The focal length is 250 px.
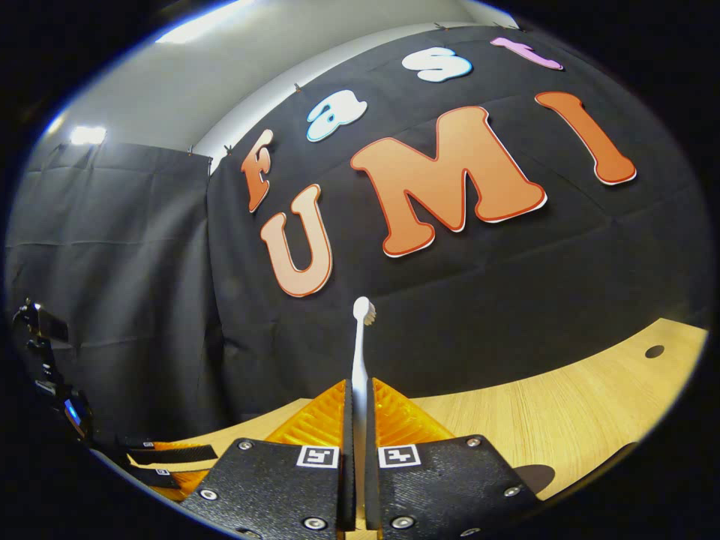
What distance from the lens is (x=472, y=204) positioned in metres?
0.418

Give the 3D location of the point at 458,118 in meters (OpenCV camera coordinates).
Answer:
(0.221, -0.388, 0.401)

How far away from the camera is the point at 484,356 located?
0.418 metres

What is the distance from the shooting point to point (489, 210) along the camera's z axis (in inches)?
15.68

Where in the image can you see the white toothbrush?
[359,352]

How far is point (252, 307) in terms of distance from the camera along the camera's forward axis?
836 mm

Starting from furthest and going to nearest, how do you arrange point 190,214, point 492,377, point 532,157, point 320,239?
1. point 190,214
2. point 320,239
3. point 492,377
4. point 532,157

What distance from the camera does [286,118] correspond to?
0.761 metres

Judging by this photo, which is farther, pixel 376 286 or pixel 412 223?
pixel 376 286

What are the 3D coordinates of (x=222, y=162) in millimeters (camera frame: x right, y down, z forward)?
(-752, -681, 1040)

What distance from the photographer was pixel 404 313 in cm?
52.2

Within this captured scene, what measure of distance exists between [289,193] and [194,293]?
0.578m

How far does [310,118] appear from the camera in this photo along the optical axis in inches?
26.83

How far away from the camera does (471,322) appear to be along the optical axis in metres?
0.437

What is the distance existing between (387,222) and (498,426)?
512mm

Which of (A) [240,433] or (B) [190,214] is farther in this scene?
(B) [190,214]

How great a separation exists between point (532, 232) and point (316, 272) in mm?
546

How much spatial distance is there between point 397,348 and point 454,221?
1.121ft
